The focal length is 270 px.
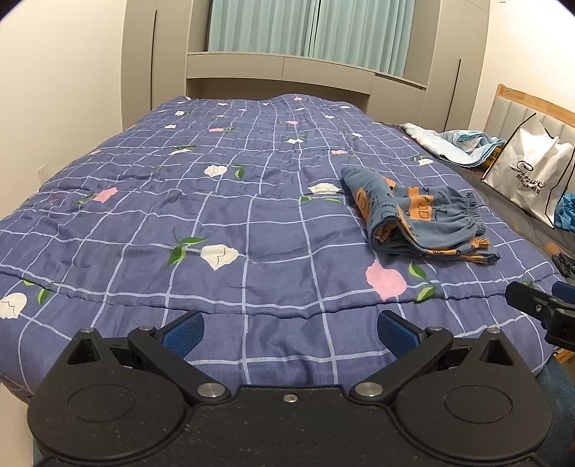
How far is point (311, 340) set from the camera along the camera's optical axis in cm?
19.6

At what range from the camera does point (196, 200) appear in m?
0.370

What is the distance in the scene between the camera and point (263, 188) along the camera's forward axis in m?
0.422

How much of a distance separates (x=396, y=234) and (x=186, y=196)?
293mm

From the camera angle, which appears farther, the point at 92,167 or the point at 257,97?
the point at 257,97

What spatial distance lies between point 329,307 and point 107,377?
19.0cm

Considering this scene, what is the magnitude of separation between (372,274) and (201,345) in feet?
0.542

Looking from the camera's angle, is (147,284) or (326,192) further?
(326,192)

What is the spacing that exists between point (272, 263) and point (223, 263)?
0.051 m

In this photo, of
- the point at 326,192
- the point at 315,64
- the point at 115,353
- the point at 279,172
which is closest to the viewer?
the point at 115,353

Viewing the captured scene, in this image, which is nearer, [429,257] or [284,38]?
[429,257]

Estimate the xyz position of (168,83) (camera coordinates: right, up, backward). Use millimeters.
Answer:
(-904, 1217, -1563)

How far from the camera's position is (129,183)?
1.286 feet

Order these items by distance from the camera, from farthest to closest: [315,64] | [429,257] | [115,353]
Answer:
[315,64] → [429,257] → [115,353]

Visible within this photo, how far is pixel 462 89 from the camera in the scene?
167.1cm

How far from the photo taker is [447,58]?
151.4cm

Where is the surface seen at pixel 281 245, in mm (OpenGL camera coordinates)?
(-11, 3, -301)

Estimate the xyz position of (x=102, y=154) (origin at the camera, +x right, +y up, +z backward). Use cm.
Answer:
(-44.6, 22.3, -49.4)

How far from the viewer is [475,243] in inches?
11.67

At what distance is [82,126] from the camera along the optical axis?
118.5 centimetres

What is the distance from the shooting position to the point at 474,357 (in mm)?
66

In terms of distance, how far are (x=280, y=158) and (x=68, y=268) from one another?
45.1 cm

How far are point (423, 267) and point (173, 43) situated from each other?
2.105m
